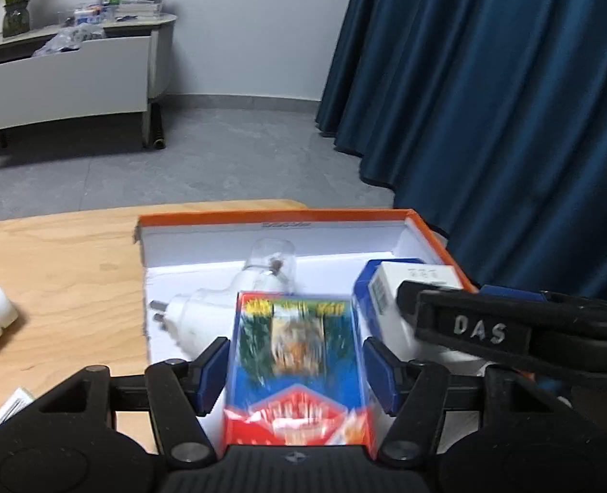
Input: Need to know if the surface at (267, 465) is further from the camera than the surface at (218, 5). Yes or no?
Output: no
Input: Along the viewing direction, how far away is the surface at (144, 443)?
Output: 16.2 cm
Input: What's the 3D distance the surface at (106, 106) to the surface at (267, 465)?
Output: 106.8 cm
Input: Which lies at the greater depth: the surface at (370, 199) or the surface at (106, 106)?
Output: the surface at (370, 199)
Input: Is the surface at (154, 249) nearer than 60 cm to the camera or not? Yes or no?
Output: yes
